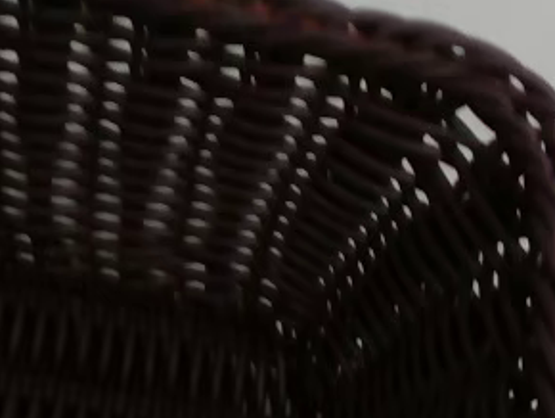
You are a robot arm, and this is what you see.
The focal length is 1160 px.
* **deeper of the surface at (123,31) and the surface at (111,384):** the surface at (111,384)
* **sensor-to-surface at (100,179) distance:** 28 cm
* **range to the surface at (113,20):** 25 cm
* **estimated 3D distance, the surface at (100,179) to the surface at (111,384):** 5 cm
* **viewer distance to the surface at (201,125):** 26 cm
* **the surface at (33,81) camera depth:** 26 cm
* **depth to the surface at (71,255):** 30 cm
